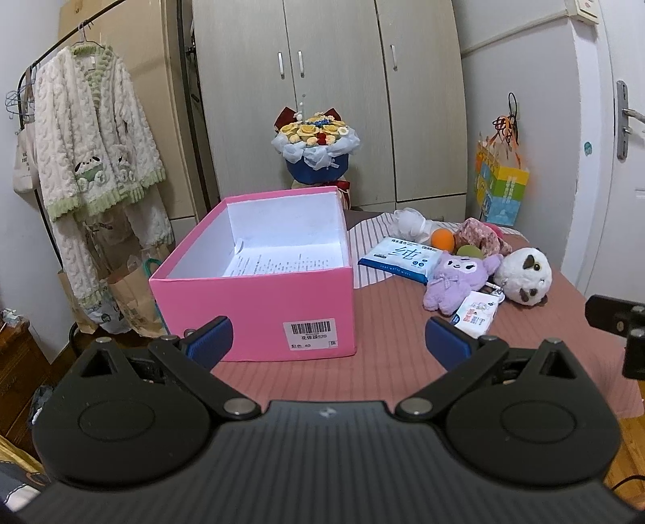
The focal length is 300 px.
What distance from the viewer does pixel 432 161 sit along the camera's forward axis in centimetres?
114.7

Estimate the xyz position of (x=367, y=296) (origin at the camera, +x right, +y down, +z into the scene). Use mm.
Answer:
(57, 64, 397)

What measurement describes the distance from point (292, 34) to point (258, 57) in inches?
5.90

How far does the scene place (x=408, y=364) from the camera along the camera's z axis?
280 mm

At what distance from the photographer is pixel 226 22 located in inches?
33.08

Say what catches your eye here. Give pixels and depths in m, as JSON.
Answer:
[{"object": "small tissue pack", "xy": [478, 315], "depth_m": 0.303}, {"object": "printed paper sheet", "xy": [282, 260], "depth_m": 0.503}, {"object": "purple plush toy", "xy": [460, 280], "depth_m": 0.350}, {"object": "white-and-brown plush toy", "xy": [522, 276], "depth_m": 0.306}, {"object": "pink box", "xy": [258, 306], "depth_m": 0.267}]

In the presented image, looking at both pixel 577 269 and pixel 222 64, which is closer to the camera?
pixel 577 269

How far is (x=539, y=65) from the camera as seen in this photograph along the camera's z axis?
0.563 m

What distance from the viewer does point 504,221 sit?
2.723 feet

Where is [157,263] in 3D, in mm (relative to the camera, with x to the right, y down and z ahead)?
(-689, 59, 1095)

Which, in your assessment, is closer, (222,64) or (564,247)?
(564,247)

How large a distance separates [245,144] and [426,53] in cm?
79.8

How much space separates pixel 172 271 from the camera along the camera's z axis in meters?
0.307

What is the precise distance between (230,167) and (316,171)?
1.316ft

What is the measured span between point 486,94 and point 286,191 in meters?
0.934

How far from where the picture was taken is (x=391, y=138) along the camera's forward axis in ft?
3.594

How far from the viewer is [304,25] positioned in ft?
2.891

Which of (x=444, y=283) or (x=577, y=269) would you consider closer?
(x=444, y=283)
